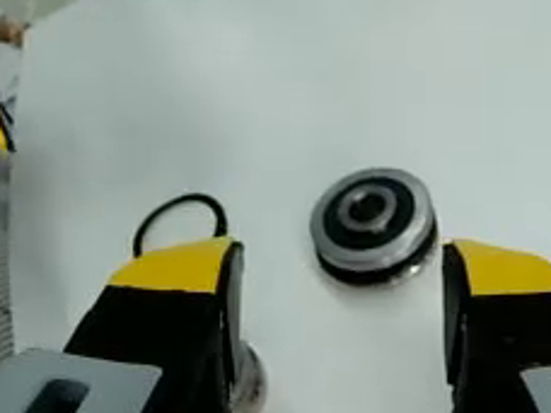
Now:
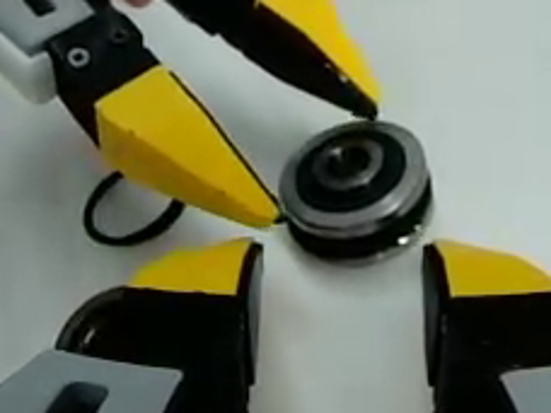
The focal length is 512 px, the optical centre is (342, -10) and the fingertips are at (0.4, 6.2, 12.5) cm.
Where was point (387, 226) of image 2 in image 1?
[401, 260]
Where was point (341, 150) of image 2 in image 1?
[361, 197]
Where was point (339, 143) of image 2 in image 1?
[359, 189]
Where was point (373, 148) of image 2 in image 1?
[388, 195]
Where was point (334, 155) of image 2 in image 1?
[355, 201]
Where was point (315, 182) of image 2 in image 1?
[339, 223]
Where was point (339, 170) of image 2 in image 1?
[359, 214]
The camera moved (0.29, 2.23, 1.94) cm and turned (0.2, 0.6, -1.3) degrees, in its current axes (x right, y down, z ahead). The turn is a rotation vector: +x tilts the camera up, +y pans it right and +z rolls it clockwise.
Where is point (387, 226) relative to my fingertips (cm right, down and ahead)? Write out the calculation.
Same point in image 1: (401, 260)
Lens distortion: too large to triangulate
Estimated depth ~ 12.0 cm
Right of the camera ~ 1.2 cm
Down from the camera ~ 6.0 cm
From the fingertips = (right, down, depth) - fingertips = (1.2, 6.0, 12.0) - (0.4, 6.2, 12.5) = (0.8, -0.2, -0.5) cm
Between the fingers? yes
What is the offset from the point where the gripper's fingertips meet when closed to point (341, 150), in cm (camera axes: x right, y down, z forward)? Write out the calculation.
Same point in image 1: (361, 197)
Lens distortion: too large to triangulate
Estimated depth ~ 14.0 cm
Right of the camera ~ 0.0 cm
Down from the camera ~ 4.6 cm
From the fingertips = (right, down, depth) - fingertips = (0.0, 4.6, 14.0) - (0.4, 6.2, 12.5) = (-0.4, -1.6, 1.5) cm
Between the fingers? maybe
